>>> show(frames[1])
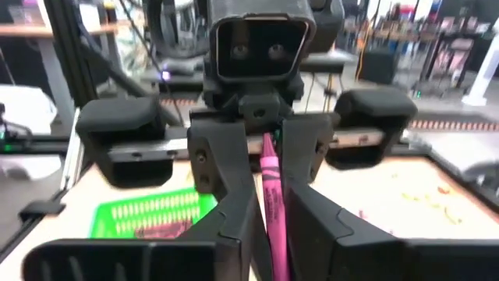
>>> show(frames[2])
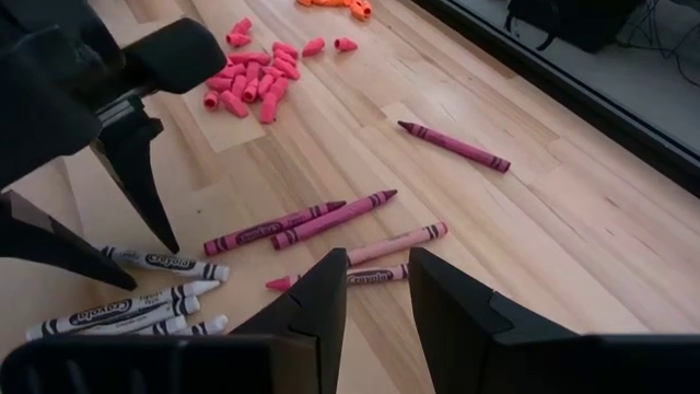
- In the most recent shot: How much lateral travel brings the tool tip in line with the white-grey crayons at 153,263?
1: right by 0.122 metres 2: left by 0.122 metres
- 2
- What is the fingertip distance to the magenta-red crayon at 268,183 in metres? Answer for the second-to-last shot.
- 0.003 metres.
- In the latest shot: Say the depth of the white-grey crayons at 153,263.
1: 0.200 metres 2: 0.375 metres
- 1
